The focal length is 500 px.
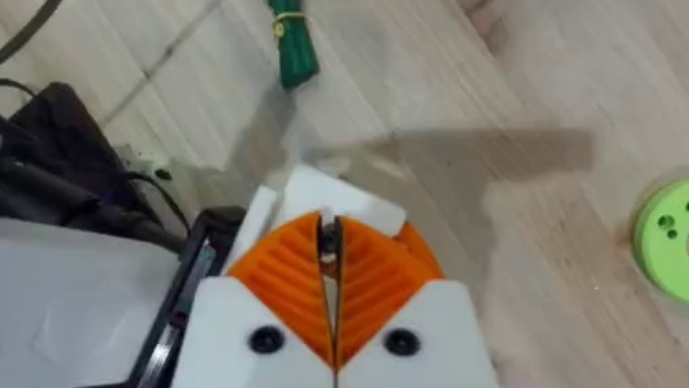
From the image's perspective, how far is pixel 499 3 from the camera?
1.189 ft

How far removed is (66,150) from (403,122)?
0.900ft

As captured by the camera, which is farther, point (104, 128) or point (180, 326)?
point (104, 128)

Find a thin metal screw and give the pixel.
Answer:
(328,240)

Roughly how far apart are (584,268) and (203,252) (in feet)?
0.95

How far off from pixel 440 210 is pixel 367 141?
7.5cm

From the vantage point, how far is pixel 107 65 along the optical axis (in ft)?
1.32

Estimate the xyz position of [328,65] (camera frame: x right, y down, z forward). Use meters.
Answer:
(-0.013, -0.098, 0.381)

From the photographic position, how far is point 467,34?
36.7cm

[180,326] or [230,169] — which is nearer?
[180,326]

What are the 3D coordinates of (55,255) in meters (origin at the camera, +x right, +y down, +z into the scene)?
(-0.096, 0.020, 0.161)

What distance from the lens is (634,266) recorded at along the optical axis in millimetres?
368

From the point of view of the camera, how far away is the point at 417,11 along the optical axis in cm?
37.0

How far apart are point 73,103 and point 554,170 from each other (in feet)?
1.25

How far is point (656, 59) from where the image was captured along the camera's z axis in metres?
0.35

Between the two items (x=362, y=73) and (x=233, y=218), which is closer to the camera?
(x=233, y=218)

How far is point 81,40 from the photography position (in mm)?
405

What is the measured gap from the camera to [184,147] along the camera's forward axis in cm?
40.2
